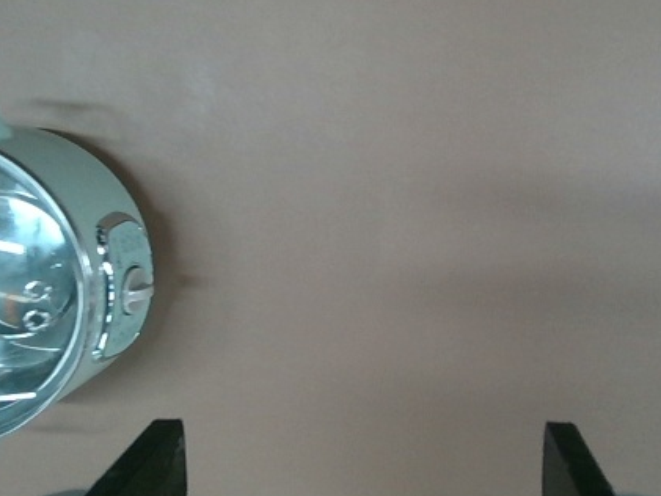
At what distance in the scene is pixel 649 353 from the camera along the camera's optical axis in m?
0.58

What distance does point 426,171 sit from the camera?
575 mm

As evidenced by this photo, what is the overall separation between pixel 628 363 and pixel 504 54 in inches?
13.09

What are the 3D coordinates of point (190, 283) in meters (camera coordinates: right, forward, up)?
(-0.134, 0.613, -0.034)

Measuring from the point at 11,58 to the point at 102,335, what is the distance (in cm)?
28.0

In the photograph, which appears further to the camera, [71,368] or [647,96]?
[647,96]

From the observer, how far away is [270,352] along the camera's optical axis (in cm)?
61.7

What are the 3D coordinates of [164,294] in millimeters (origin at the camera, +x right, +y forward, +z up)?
(-160, 617, -44)

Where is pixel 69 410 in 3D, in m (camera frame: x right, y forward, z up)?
(-0.257, 0.645, -0.161)

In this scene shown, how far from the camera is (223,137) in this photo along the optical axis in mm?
586

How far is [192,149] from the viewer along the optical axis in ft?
1.94

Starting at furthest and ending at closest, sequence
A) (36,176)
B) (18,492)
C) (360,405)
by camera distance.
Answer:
1. (18,492)
2. (360,405)
3. (36,176)

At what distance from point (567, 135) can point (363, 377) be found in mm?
310

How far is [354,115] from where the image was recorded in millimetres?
572

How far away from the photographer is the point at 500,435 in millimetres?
612

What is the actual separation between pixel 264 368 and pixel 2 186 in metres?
0.28

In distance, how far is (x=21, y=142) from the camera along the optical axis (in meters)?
0.51

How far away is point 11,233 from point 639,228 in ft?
1.90

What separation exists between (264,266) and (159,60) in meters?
0.21

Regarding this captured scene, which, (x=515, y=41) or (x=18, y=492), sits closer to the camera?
(x=515, y=41)

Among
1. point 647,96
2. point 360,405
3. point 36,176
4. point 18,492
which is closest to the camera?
point 36,176

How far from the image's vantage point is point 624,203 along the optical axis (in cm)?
56.3

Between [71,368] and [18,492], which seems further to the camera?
[18,492]
